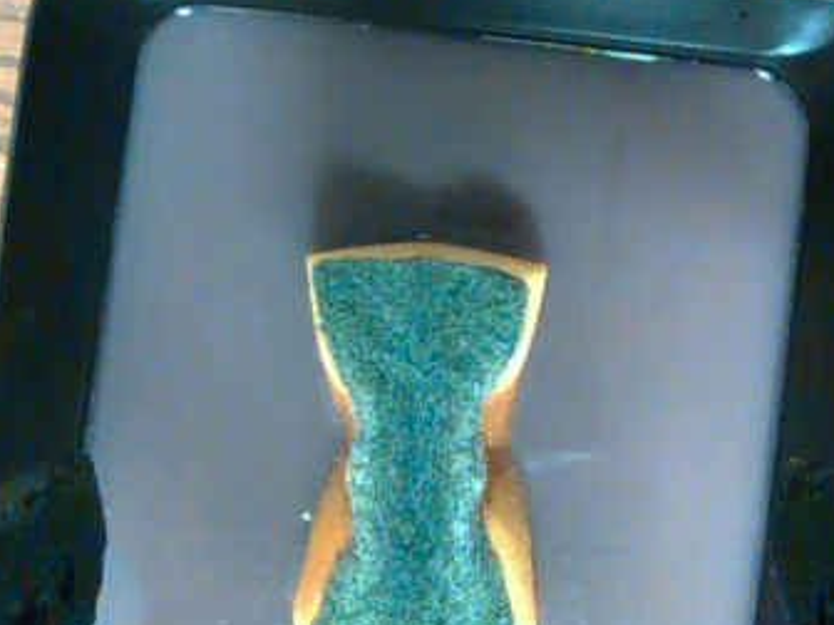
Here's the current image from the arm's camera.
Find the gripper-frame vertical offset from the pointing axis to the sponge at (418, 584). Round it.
For the arm to point straight at the sponge at (418, 584), its up/down shift in gripper coordinates is 0.07 m down.
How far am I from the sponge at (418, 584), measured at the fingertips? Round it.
The Euclidean distance from the gripper fingertips to the sponge at (418, 584) is 0.09 m.
